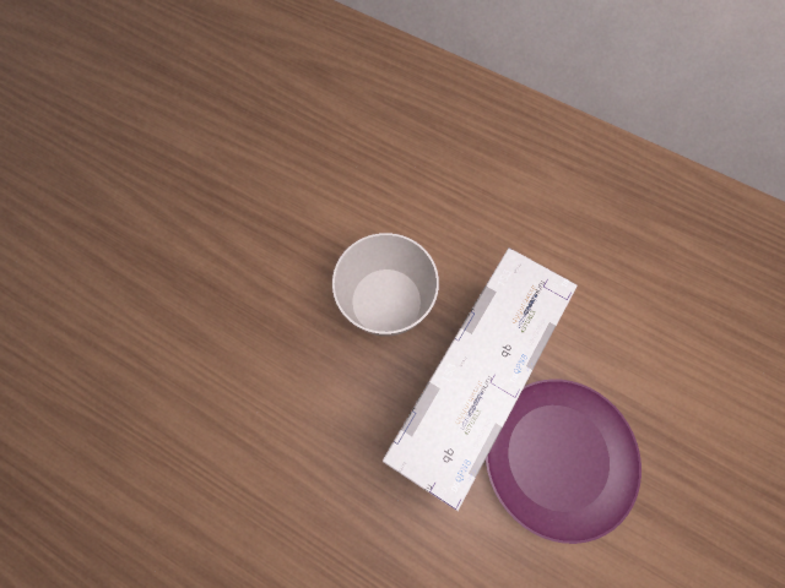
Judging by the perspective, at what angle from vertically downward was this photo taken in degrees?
about 17 deg
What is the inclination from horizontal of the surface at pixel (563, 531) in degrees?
about 27 deg
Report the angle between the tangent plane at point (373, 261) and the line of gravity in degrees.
about 12 deg
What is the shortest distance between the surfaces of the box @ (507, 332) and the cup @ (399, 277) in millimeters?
about 30 millimeters
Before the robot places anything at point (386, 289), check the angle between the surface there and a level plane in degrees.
about 0 deg
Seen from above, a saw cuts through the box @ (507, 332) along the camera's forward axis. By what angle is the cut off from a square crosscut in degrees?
about 58 deg
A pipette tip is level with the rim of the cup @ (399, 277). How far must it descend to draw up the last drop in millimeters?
about 61 millimeters
